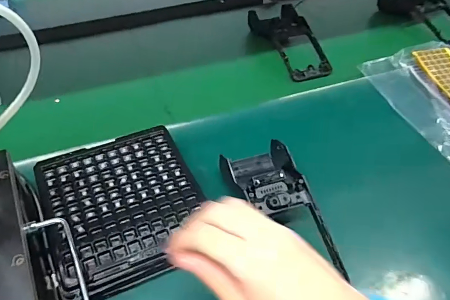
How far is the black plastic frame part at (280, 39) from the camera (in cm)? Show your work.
Opposite edges: (252, 10), (312, 80)
Actual span: about 15.9 cm
Apparent span = sqrt((312 - 252)^2 + (80 - 10)^2) = 92 px
Focal length: about 370 px
Depth = focal length * actual span / apparent span = 370 * 15.9 / 92 = 63.9 cm
